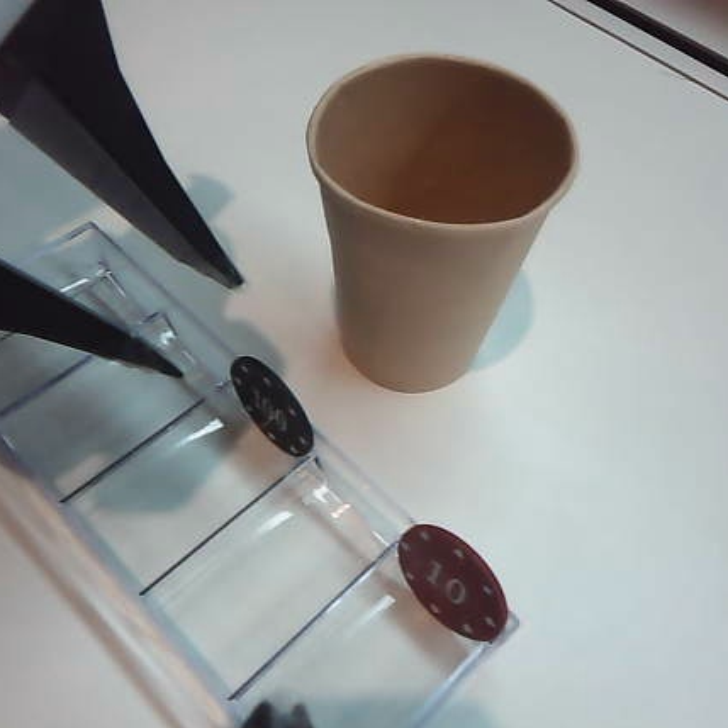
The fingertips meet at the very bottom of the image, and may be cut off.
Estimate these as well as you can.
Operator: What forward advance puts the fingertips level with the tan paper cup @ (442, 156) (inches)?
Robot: 8.1 in ahead.
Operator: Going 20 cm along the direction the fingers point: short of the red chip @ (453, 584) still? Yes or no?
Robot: no
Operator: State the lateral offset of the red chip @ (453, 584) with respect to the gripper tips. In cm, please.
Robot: Should be 3.6 cm right.
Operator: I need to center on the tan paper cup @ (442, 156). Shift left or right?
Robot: Right, I think.
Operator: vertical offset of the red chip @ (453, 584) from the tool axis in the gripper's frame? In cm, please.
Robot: Shift 7.7 cm down.
